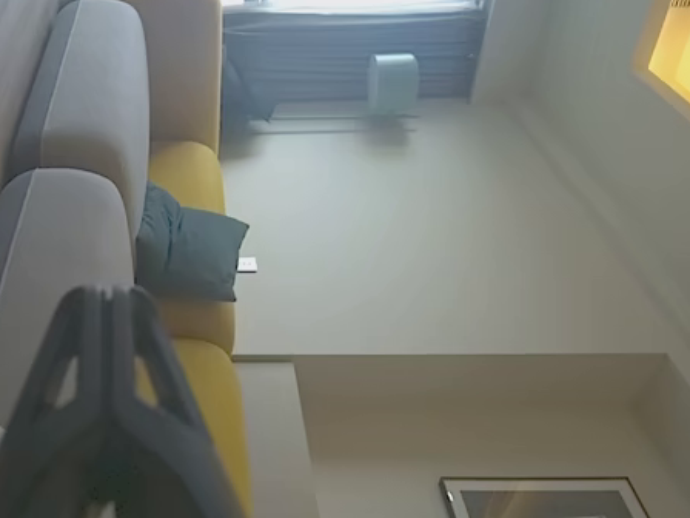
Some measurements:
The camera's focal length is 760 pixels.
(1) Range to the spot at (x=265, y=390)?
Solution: 241 cm
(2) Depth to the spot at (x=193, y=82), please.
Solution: 285 cm
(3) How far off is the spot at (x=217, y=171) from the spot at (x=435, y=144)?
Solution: 125 cm
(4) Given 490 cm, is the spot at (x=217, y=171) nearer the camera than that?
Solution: yes
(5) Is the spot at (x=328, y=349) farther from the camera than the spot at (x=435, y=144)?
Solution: no
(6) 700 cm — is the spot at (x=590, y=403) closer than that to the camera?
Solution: yes
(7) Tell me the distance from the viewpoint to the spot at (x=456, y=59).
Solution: 398 cm
